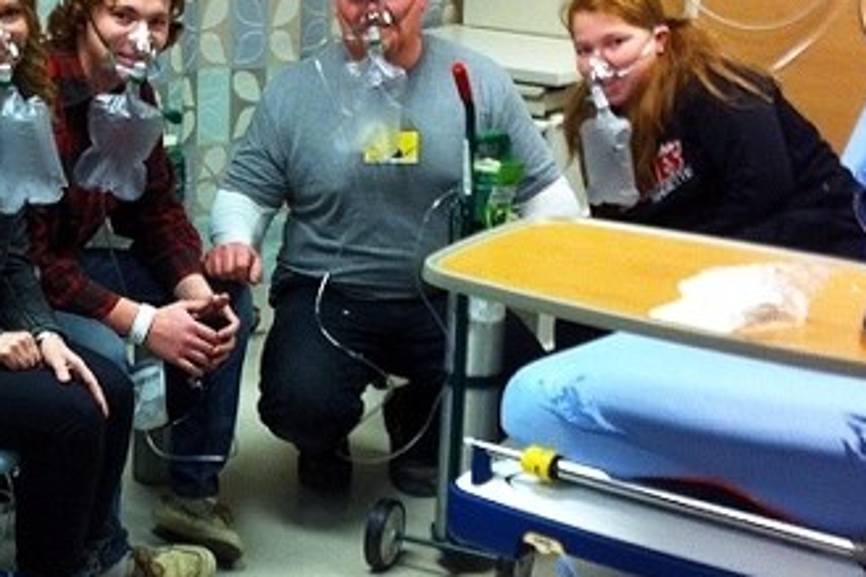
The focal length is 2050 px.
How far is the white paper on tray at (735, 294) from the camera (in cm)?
216.6
